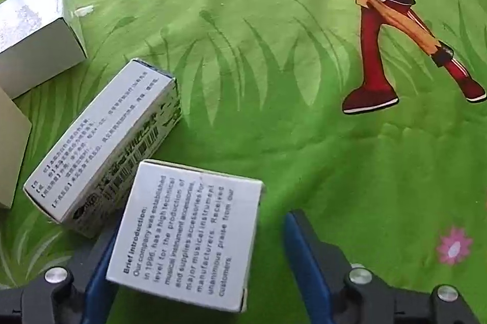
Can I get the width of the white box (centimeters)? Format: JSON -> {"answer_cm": 4.1}
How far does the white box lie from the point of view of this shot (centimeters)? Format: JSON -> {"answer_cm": 8.9}
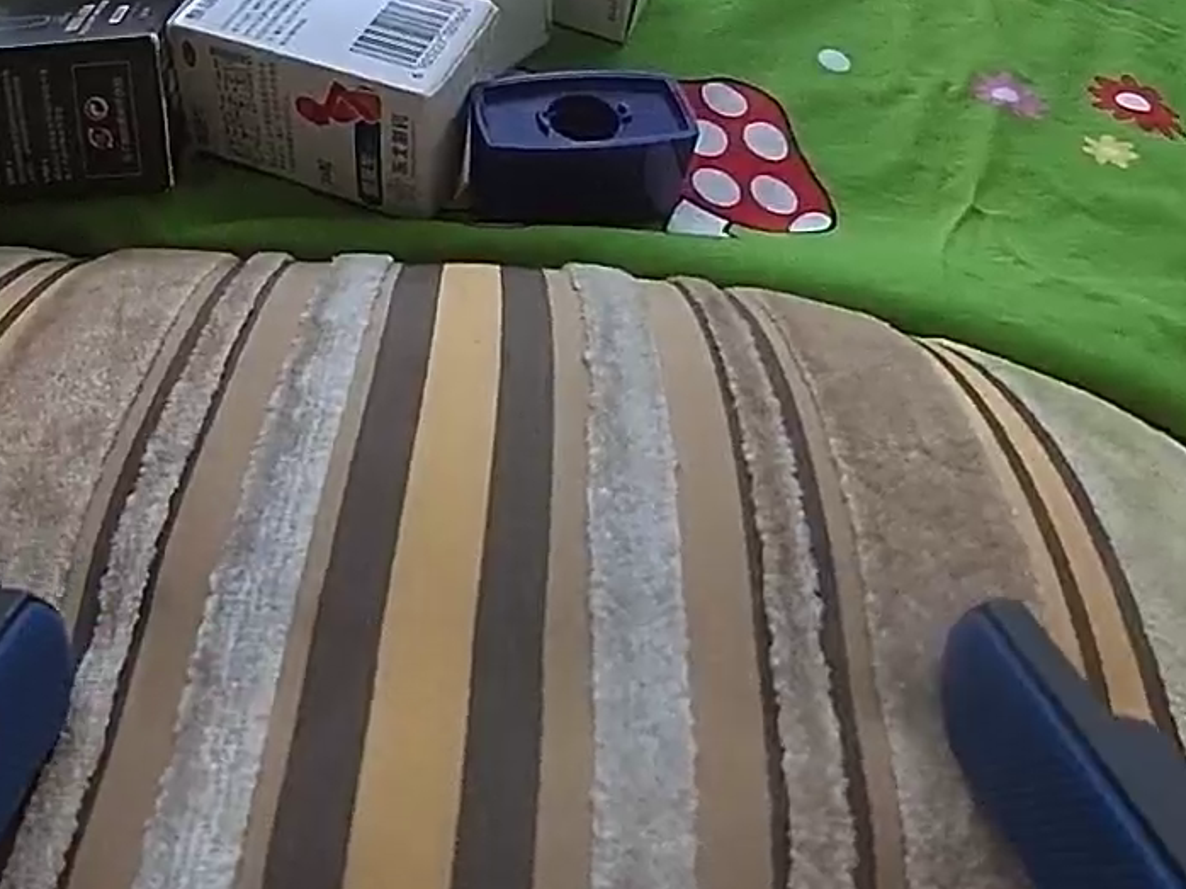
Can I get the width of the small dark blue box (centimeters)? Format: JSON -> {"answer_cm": 5.2}
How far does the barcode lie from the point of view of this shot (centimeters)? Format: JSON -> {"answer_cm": 23.0}
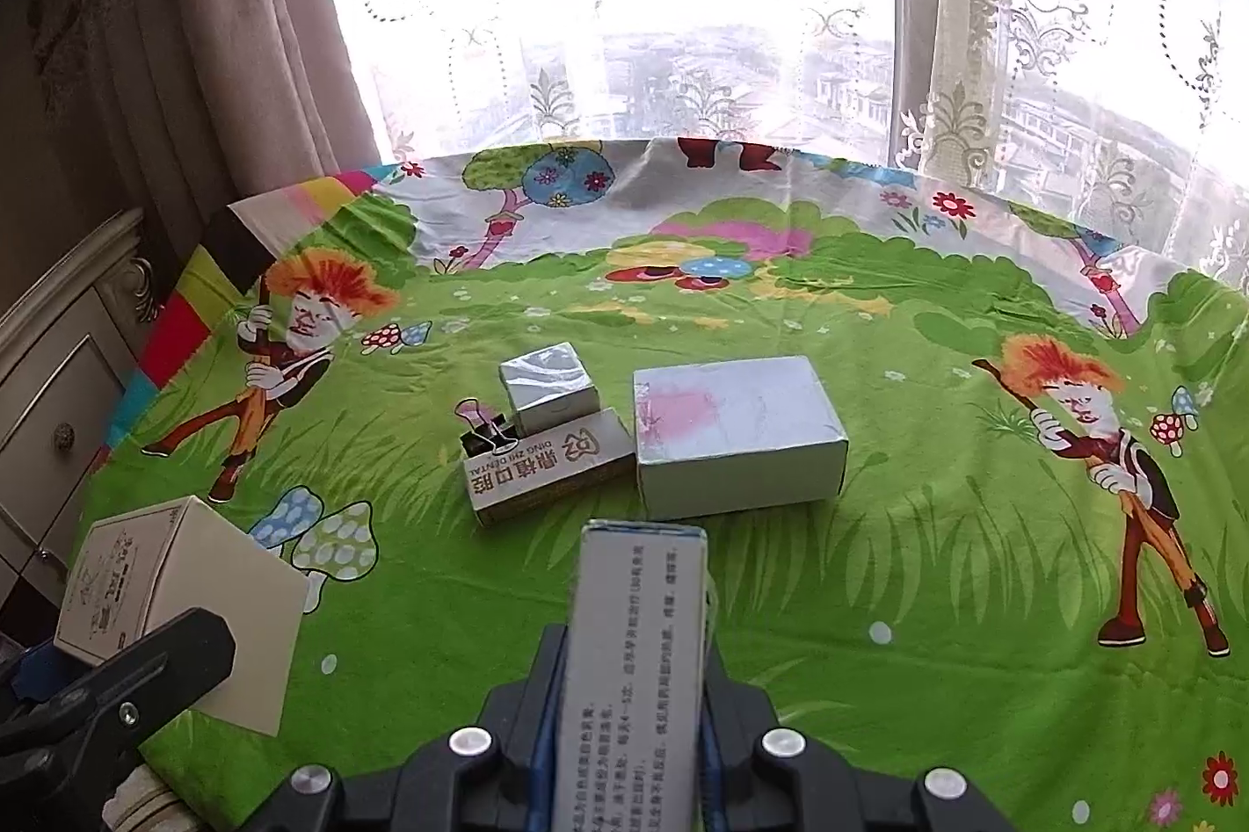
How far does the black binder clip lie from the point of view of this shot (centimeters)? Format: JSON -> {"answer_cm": 26.3}
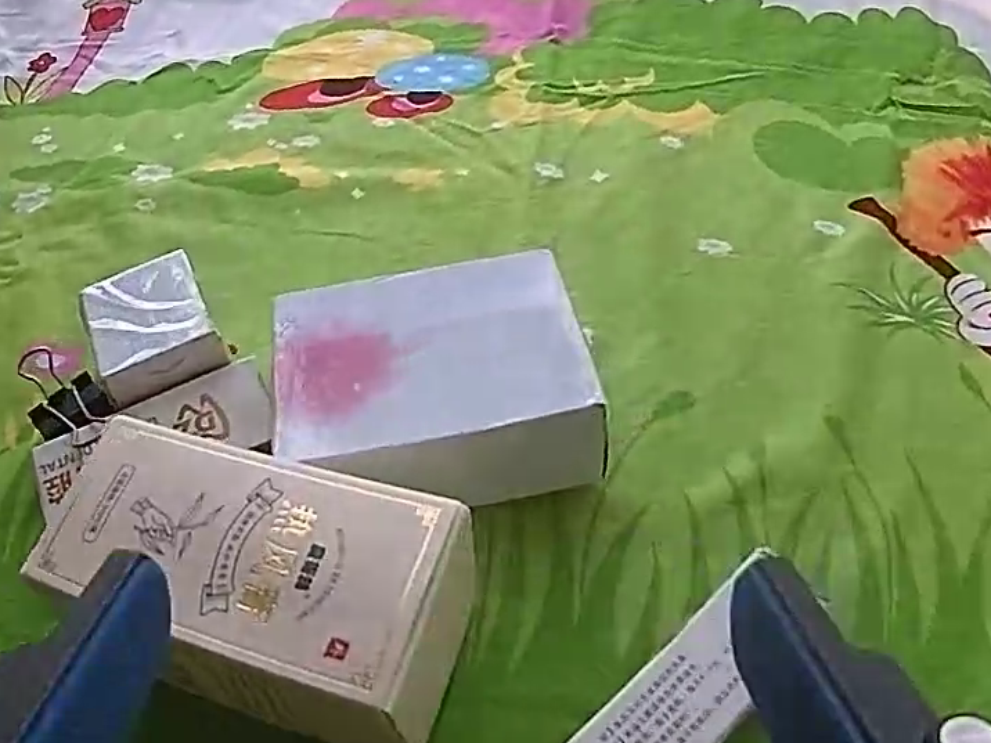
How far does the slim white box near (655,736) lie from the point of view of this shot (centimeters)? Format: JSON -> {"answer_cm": 16.1}
